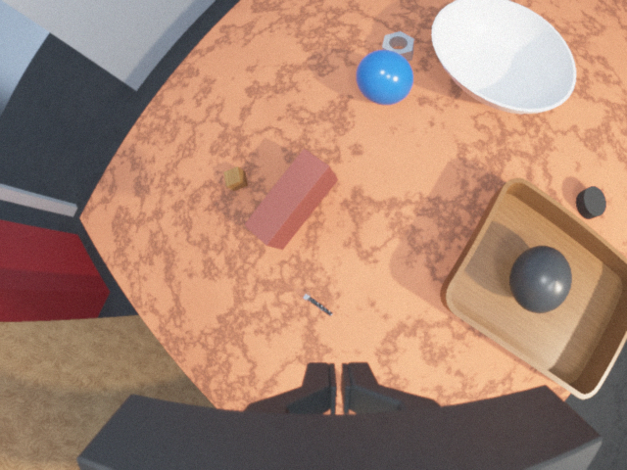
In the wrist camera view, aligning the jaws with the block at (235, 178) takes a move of 10.8 cm to the left and 9.6 cm up.
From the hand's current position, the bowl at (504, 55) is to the right.
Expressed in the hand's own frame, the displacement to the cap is 29.8 cm to the right, 8.0 cm up and 13.7 cm forward.
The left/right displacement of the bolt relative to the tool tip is 0.9 cm to the left.
